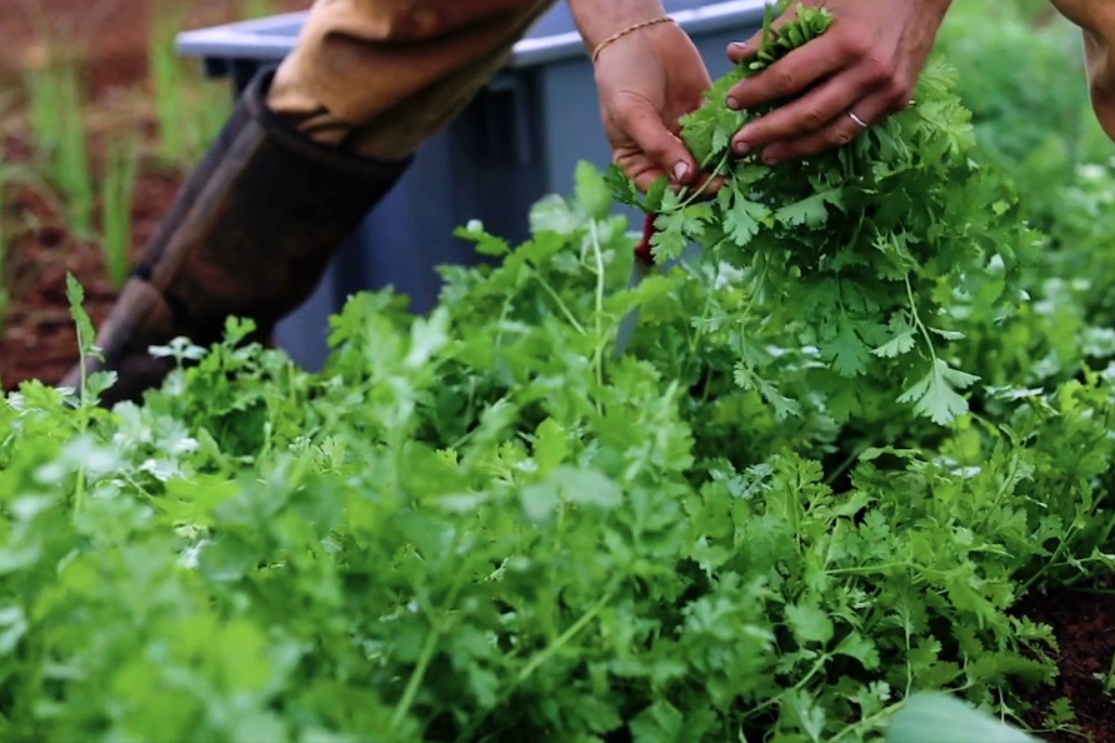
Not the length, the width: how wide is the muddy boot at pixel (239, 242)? 0.14 m
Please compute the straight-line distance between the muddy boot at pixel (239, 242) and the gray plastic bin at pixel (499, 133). 0.26 m
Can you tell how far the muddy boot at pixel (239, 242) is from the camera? 1.98 m
